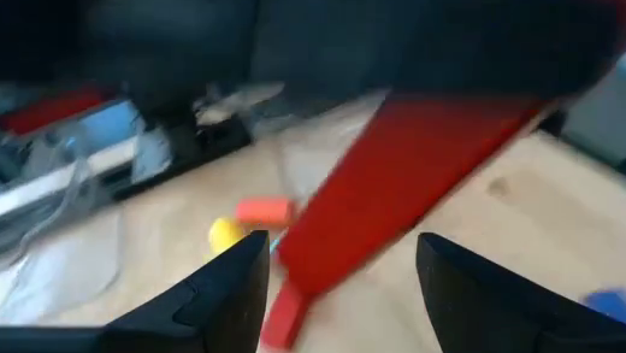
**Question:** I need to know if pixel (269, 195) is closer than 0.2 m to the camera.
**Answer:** no

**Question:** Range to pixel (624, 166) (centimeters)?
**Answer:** Depth: 35.1 cm.

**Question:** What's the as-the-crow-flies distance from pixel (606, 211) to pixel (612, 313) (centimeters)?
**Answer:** Looks like 10.0 cm.

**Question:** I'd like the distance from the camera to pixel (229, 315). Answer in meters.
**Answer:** Looks like 0.066 m.

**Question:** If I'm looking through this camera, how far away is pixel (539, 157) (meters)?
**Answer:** Roughly 0.388 m.

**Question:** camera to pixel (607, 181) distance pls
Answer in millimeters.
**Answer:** Roughly 343 mm from the viewpoint.

